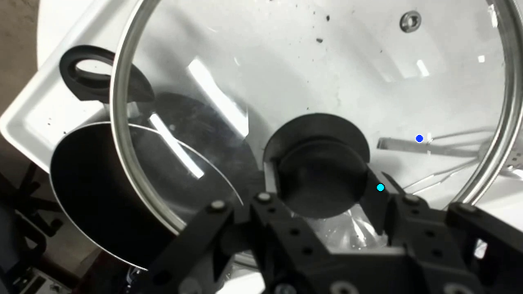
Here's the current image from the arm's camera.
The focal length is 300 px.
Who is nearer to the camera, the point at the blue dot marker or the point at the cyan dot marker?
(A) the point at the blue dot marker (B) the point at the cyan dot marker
(B)
